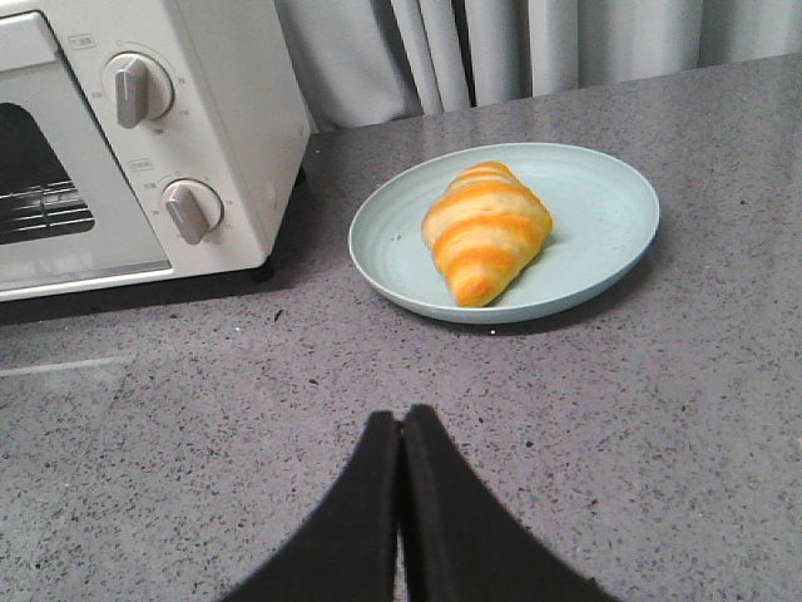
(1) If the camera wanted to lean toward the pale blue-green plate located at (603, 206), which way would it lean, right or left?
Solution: right
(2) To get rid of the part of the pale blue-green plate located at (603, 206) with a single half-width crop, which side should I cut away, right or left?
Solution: right
